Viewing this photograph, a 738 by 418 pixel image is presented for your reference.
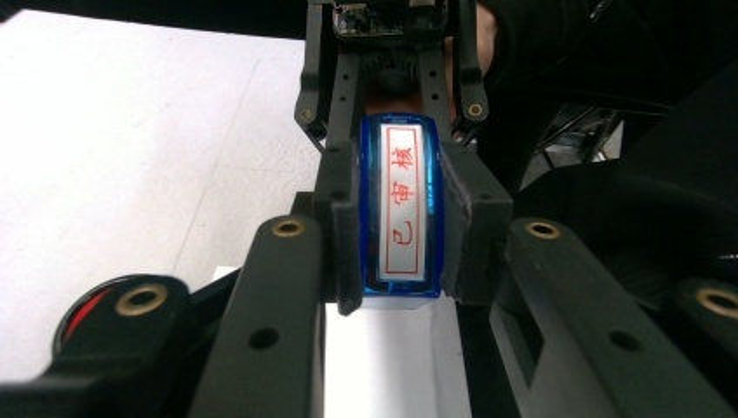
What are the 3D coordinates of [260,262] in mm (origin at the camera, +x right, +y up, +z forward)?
(-20, -10, 70)

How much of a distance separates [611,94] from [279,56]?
36.2cm

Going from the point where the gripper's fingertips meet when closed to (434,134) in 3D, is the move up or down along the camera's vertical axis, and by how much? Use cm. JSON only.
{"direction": "up", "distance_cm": 2.0}

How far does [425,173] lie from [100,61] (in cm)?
46.3

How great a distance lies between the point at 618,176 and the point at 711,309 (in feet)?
0.856

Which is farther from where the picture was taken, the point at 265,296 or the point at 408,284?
the point at 408,284

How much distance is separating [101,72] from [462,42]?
41.8 cm

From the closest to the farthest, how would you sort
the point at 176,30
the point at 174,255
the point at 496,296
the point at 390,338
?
the point at 496,296 → the point at 390,338 → the point at 174,255 → the point at 176,30

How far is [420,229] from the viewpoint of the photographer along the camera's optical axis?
110mm

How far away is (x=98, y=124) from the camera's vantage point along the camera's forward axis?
13.83 inches

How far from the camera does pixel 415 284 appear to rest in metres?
0.109

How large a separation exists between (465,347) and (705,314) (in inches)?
8.07

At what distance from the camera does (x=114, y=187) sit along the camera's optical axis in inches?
12.00

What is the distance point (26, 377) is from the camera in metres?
0.211

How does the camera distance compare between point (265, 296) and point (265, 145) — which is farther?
point (265, 145)

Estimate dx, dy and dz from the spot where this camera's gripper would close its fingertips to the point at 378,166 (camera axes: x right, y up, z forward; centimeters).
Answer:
(-0.2, 0.9, 0.9)

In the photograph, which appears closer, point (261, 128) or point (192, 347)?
point (192, 347)

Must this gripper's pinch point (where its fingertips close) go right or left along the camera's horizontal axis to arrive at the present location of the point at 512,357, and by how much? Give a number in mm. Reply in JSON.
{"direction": "right", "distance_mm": 26}

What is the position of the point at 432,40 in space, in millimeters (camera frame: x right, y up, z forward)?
(27, 72, 161)

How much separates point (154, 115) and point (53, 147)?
3.37 inches

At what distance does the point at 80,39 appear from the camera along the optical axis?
44.1 centimetres

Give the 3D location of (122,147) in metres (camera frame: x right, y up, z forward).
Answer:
(-0.221, 0.056, 0.336)

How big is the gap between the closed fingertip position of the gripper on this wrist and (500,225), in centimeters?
3.3

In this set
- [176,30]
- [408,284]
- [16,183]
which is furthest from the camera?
[176,30]

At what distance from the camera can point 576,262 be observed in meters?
0.070

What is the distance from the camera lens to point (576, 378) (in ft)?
0.175

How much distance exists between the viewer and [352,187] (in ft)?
0.309
